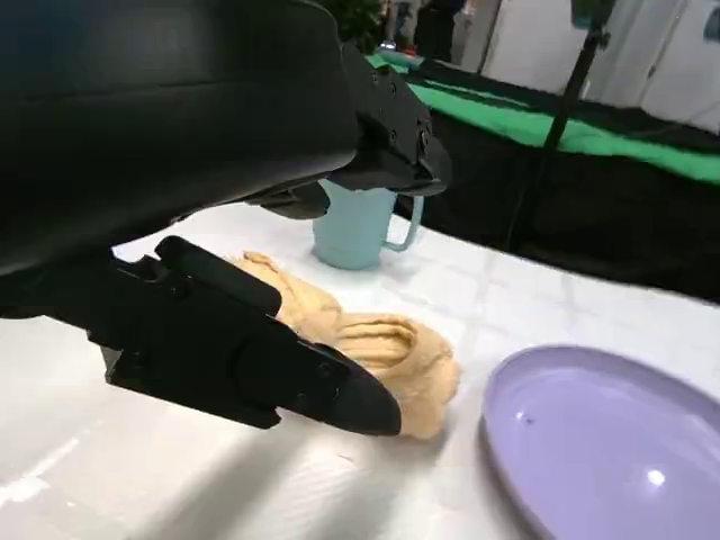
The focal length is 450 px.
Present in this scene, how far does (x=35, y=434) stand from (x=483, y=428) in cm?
25.2

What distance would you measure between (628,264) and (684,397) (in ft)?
1.94

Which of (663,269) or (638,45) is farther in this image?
(638,45)

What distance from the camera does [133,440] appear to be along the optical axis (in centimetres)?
23.1

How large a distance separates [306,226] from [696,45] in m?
1.83

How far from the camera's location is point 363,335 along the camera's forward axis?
27.9cm

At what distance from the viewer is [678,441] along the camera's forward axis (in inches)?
11.54

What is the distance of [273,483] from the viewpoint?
0.734ft

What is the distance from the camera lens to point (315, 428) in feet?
0.85

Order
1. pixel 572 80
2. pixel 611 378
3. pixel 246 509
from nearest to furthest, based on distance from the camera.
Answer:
1. pixel 246 509
2. pixel 611 378
3. pixel 572 80

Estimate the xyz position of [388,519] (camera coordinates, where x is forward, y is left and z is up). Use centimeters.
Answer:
(21.7, -1.1, -12.2)

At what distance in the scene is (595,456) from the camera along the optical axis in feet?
0.90

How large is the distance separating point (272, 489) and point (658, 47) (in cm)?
206.1

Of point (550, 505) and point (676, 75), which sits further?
point (676, 75)

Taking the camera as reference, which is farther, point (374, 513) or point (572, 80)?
point (572, 80)

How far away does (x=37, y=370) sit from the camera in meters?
0.26

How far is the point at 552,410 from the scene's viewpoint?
30.3cm

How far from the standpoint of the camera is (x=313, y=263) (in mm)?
441

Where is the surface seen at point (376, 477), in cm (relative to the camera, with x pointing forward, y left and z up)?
(23.7, -0.6, -11.1)

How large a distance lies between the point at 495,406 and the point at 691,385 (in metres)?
0.15

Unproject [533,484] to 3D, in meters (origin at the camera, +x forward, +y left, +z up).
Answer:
(0.245, -0.094, -0.119)

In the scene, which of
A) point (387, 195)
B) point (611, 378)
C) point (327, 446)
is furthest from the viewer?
point (387, 195)

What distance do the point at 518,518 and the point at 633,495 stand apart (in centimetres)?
7.8
